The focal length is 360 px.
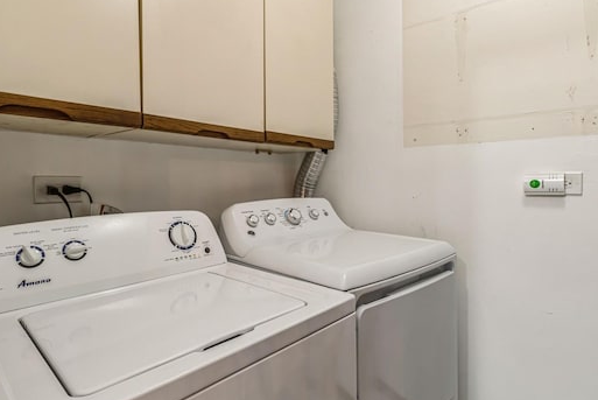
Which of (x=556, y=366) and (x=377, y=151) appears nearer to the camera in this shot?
(x=556, y=366)

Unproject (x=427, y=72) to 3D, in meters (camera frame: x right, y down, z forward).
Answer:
(0.52, -0.52, 1.46)

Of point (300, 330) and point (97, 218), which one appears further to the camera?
point (97, 218)

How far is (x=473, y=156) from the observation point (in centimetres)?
137

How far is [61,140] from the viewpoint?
111 cm

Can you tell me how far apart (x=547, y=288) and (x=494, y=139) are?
545 millimetres

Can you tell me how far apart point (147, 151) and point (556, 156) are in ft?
4.64

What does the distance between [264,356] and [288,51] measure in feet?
3.58

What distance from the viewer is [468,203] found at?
1391mm

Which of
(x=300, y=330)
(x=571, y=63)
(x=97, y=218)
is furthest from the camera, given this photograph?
(x=571, y=63)

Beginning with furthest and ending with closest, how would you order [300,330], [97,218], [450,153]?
[450,153], [97,218], [300,330]

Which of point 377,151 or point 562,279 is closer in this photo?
point 562,279

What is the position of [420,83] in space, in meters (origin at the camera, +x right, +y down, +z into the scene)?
(0.50, -0.48, 1.48)

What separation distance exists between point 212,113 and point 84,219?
470mm

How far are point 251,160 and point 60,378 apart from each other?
126 centimetres

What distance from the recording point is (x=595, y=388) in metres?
1.18

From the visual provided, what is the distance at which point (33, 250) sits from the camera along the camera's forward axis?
0.83 meters

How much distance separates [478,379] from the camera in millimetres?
1400

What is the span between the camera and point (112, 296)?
0.87m

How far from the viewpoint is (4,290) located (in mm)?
768

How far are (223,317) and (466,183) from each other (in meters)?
1.08

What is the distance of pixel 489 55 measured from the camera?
1.31 m

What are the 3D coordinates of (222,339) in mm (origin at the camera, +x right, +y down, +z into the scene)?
(-134, 243, 623)
